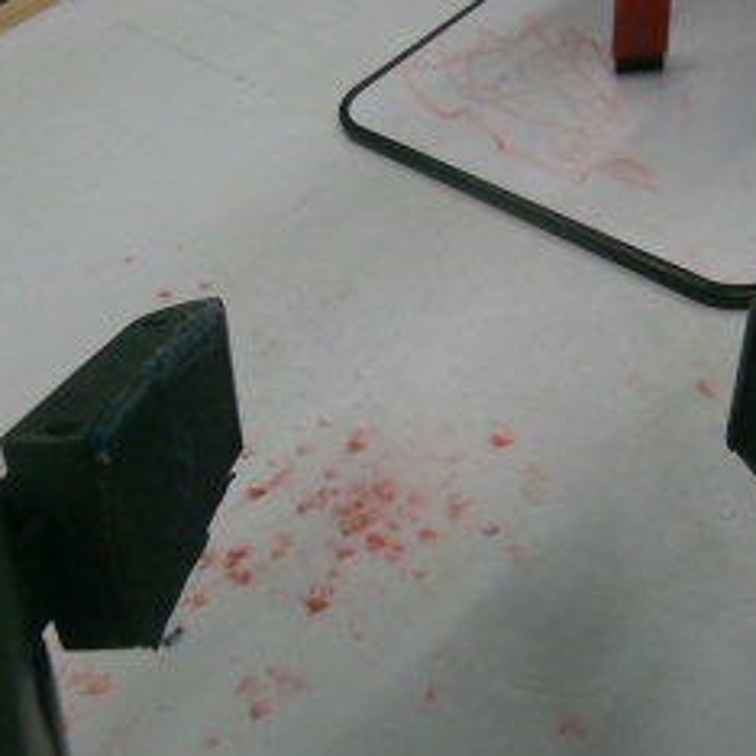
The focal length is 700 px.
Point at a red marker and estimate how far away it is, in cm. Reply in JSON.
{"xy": [638, 56], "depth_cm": 21.6}
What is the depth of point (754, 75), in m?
0.207
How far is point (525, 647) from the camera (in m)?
0.127
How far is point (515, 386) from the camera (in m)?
0.161
